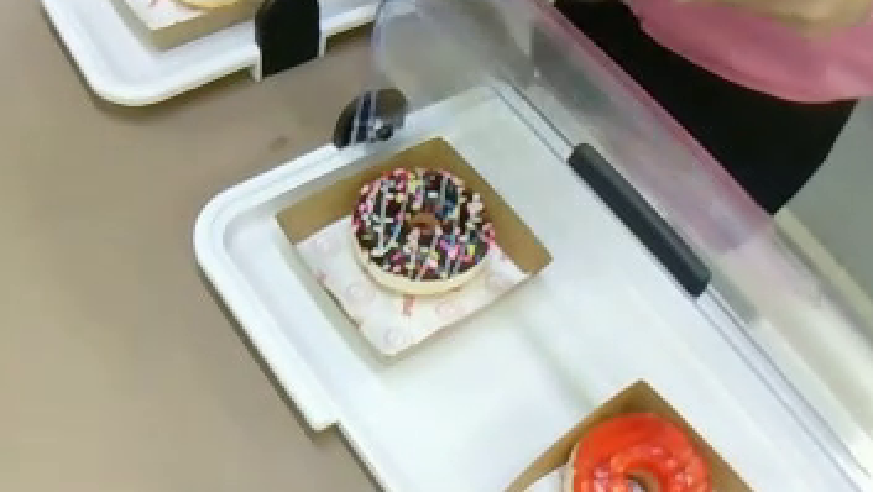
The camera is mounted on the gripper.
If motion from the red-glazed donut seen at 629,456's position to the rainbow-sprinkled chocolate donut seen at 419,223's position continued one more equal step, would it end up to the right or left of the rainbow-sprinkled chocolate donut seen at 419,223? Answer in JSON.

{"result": "left"}

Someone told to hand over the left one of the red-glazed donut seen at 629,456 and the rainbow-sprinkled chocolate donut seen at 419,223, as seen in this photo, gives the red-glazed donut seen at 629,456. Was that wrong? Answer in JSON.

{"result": "yes"}

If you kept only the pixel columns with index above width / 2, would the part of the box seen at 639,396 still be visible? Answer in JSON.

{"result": "yes"}

